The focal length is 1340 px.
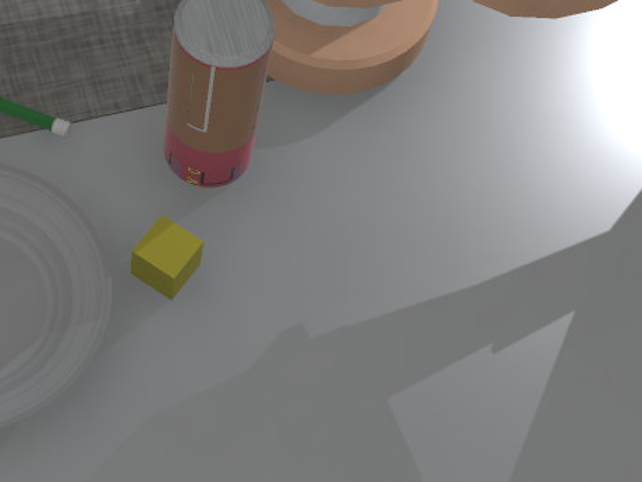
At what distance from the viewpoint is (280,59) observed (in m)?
0.819

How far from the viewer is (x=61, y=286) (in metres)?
0.751

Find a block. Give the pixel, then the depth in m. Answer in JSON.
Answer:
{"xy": [166, 257], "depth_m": 0.746}

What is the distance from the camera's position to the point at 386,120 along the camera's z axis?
0.844 meters

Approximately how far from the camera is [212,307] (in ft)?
2.519

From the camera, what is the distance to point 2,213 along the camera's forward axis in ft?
2.510

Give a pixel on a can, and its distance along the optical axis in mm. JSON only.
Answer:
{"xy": [216, 82], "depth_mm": 701}

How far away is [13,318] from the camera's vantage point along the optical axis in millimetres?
743

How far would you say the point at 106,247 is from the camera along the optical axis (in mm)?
776

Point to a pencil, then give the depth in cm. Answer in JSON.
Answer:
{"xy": [0, 105], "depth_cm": 79.7}
